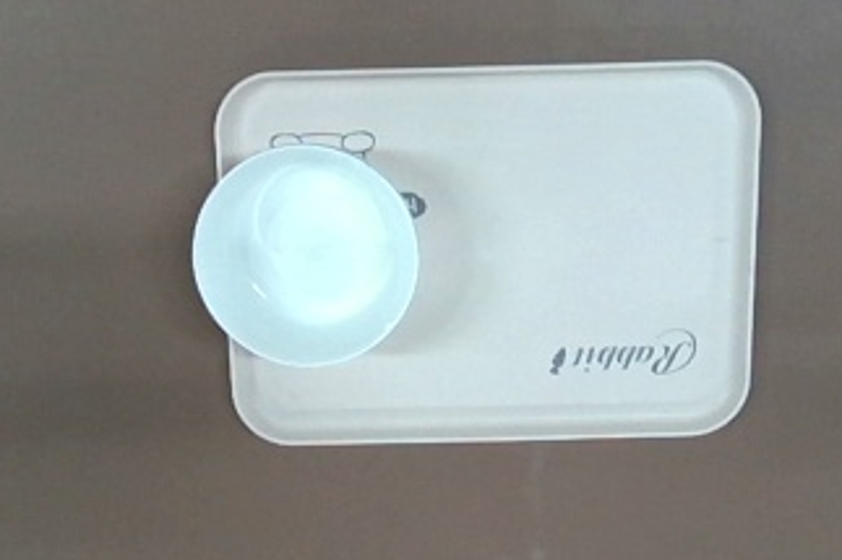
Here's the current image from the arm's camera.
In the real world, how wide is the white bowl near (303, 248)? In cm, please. 12.0 cm
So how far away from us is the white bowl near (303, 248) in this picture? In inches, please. 22.5 in
